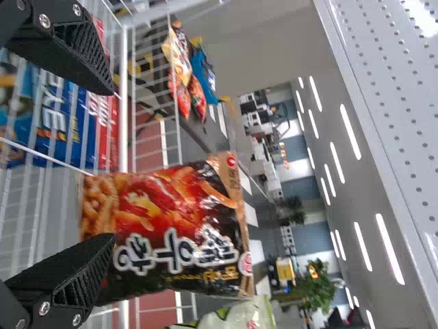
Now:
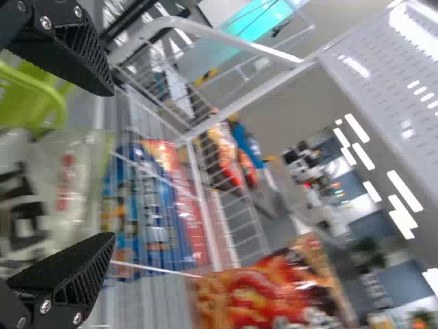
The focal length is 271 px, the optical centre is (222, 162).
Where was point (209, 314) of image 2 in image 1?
[92, 215]
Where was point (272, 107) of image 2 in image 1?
[241, 44]
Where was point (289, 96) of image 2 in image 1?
[260, 37]
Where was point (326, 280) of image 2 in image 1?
[234, 201]
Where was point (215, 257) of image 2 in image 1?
[125, 163]
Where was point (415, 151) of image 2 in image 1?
[367, 87]
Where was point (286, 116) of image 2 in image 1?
[252, 58]
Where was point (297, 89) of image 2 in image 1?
[271, 30]
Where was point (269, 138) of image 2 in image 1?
[230, 77]
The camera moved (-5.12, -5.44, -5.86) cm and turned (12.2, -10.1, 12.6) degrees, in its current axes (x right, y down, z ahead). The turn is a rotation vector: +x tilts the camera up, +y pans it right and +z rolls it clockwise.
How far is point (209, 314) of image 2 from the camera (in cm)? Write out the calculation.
Same point in image 1: (92, 215)
Lens distortion: small
Corrected for the turn = (92, 215) rotated by (-12.2, 10.1, -12.6) degrees = (160, 296)
Parallax in x = 160 - 209 = -49 px
Pixels from centre = 160 - 222 = -62 px
Depth = (focal length * move right - pixels from centre * move ahead) / parallax = (271 * (-5.12) - (-62) * (-5.86)) / (-49) = (-1387.52 - 363.32) / (-49) = -1750.84 / (-49) = 35.7 cm
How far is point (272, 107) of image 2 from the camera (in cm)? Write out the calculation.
Same point in image 1: (241, 44)
Lens distortion: small
Corrected for the turn = (241, 44) rotated by (-12.2, 10.1, -12.6) degrees = (268, 100)
Parallax in y = 100 - 107 = -7 px, too small to triangulate
Depth by eye: about 216.2 cm
